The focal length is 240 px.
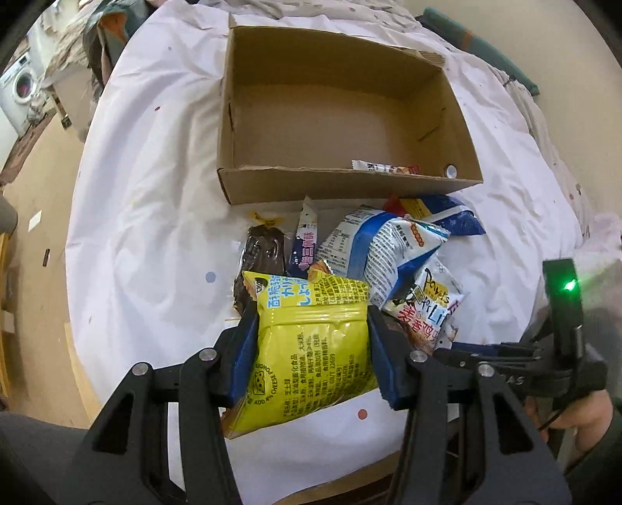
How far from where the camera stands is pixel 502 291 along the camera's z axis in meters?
0.264

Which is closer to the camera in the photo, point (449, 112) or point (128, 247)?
point (128, 247)

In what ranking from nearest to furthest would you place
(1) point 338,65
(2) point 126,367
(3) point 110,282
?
1. (2) point 126,367
2. (3) point 110,282
3. (1) point 338,65

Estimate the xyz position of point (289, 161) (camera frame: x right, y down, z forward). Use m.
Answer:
(-0.027, -0.102, 0.266)

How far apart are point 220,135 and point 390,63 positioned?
0.824 ft

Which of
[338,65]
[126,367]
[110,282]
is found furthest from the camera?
[338,65]

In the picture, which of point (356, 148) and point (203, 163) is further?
point (356, 148)

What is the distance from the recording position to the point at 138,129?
24.5 cm

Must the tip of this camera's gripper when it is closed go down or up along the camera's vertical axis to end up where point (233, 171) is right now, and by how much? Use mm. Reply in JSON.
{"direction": "up", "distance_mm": 90}

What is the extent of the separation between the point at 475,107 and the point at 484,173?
13.76 inches

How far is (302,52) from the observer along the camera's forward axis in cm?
21.5

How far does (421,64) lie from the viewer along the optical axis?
8.97 inches

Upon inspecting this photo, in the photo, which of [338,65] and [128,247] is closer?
[128,247]

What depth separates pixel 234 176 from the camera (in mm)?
166

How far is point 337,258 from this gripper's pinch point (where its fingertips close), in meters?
0.088

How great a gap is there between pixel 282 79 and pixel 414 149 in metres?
0.216

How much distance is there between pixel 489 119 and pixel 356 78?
0.487m

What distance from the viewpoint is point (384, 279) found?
0.184 metres

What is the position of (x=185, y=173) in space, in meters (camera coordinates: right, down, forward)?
(-0.150, -0.089, 0.245)

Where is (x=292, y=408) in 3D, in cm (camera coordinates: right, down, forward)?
(-0.8, 6.3, 8.0)

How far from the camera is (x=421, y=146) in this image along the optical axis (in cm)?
31.5

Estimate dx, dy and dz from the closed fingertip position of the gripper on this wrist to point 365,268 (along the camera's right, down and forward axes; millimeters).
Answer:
(44, -19, 63)

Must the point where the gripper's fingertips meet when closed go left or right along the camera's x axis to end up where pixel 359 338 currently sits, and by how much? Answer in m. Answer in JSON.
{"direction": "right", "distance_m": 0.020}

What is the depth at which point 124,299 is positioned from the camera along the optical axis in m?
0.178

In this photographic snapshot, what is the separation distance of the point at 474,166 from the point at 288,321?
281mm

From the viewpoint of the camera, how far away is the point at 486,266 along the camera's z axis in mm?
274

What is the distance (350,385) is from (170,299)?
0.597 ft
